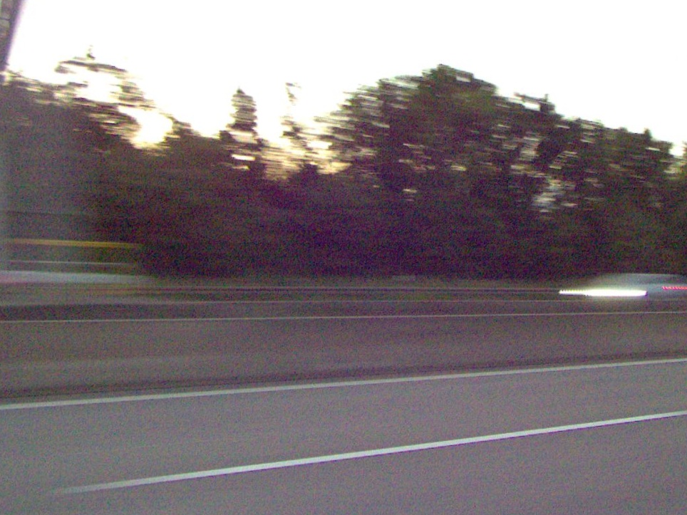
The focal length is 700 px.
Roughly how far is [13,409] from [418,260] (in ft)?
124

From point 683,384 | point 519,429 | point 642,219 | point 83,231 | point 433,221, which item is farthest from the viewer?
point 642,219

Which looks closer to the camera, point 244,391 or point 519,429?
point 519,429

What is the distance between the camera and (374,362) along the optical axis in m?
10.7

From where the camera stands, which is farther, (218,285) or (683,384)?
(218,285)

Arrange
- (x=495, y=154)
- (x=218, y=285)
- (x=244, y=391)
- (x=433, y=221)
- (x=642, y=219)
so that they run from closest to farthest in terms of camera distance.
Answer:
(x=244, y=391) < (x=218, y=285) < (x=433, y=221) < (x=495, y=154) < (x=642, y=219)

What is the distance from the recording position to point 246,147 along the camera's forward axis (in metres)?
43.0

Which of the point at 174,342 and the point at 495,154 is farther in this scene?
the point at 495,154

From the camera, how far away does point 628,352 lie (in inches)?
524

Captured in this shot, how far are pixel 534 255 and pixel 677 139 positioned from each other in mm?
18018

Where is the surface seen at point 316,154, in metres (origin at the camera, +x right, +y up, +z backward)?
(-1.67, 6.31, -45.08)

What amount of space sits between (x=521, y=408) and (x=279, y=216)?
32288 millimetres

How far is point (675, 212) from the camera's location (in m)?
55.1

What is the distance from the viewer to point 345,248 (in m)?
39.6

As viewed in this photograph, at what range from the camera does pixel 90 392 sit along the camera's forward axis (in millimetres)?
8709

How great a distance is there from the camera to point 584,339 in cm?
1295

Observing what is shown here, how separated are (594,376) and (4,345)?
8122 mm

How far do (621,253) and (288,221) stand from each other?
25.2 metres

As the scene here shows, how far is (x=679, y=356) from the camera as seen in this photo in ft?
44.6

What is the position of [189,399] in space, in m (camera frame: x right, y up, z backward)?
(-1.81, -1.62, -8.37)

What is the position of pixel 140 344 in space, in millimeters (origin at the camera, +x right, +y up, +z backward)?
(-2611, -1085, -9176)

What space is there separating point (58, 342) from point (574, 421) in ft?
20.1

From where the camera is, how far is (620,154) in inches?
2108
